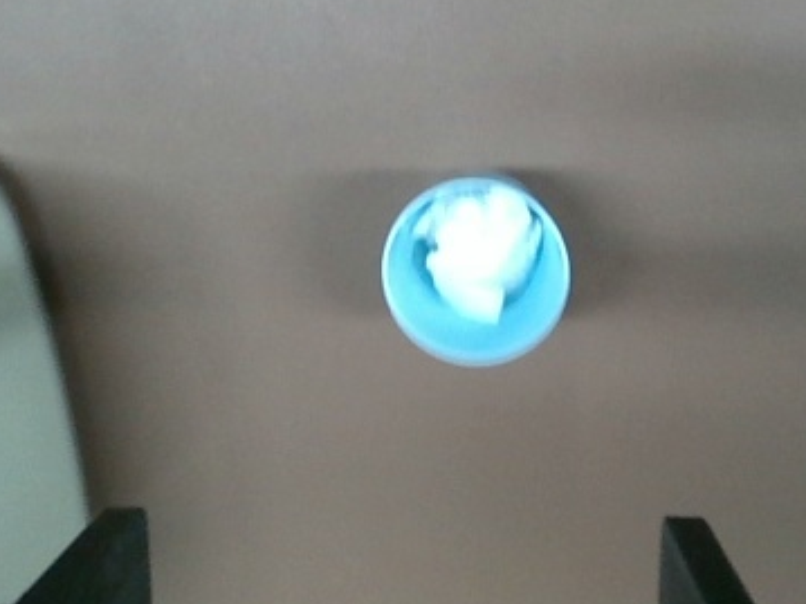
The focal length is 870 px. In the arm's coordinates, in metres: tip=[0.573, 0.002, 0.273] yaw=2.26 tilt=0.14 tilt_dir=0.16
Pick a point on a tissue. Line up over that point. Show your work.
Tissue: pixel (481, 234)
Where the gripper would land: (474, 262)
Gap right in the picture ≈ 0.004 m
Gap up in the picture ≈ 0.012 m
Picture right, in the arm's axes = (cos(yaw), sin(yaw)) = (cos(2.26), sin(2.26)) = (-0.636, 0.772)
Picture up, in the arm's axes = (-sin(yaw), cos(yaw)) = (-0.772, -0.636)
Move = gap right × picture right + gap up × picture up = 0.004 × (-0.636, 0.772) + 0.012 × (-0.772, -0.636) = (-0.012, -0.005) m
Target = tip + move = (0.573, 0.002) + (-0.012, -0.005) = (0.561, -0.003) m
Distance to move = √((-0.012)² + (-0.005)²) = 0.013 m
Lined up already (within 0.02 m)? 0.013 < 0.02, so yes
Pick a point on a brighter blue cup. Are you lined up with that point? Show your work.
Brighter blue cup: pixel (456, 337)
Where the gripper would land: (474, 262)
Gap right in the picture ≈ -0.007 m
Gap up in the picture ≈ -0.031 m
Picture right, in the arm's axes = (cos(yaw), sin(yaw)) = (cos(2.26), sin(2.26)) = (-0.636, 0.772)
Picture up, in the arm's axes = (-sin(yaw), cos(yaw)) = (-0.772, -0.636)
Move = gap right × picture right + gap up × picture up = -0.007 × (-0.636, 0.772) + (-0.031) × (-0.772, -0.636) = (0.028, 0.014) m
Target = tip + move = (0.573, 0.002) + (0.028, 0.014) = (0.601, 0.016) m
Distance to move = √(0.028² + 0.014²) = 0.031 m
Lined up (within 0.02 m)? 0.031 ≥ 0.02, so no
